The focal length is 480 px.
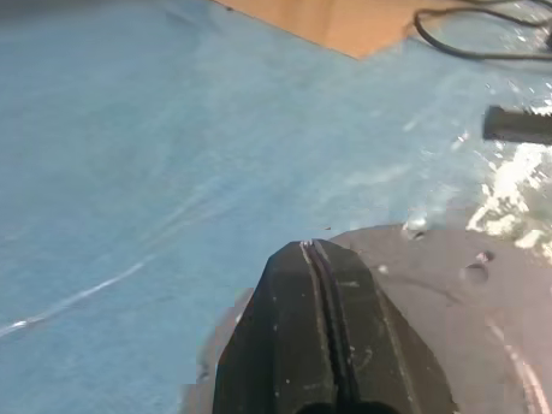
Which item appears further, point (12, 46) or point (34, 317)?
point (12, 46)

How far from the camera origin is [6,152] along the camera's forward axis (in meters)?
0.232

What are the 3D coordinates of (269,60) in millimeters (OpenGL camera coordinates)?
(-5, 116, -374)

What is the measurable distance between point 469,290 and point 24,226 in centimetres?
17.5

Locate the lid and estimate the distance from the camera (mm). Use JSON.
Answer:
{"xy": [493, 332], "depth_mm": 101}

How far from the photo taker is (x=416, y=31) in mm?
485

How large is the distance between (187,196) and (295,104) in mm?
128

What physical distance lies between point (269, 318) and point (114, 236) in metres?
0.148

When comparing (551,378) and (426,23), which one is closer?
(551,378)

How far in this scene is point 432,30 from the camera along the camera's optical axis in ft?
1.602

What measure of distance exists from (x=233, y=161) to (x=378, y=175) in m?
0.083

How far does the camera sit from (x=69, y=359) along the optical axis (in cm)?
15.4

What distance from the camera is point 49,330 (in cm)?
16.1

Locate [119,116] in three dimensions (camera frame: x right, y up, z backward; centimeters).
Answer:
(-9.3, 5.4, -27.7)

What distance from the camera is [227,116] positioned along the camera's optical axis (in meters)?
0.297

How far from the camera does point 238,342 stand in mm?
70

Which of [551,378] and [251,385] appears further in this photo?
[551,378]

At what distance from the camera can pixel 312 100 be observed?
334 millimetres
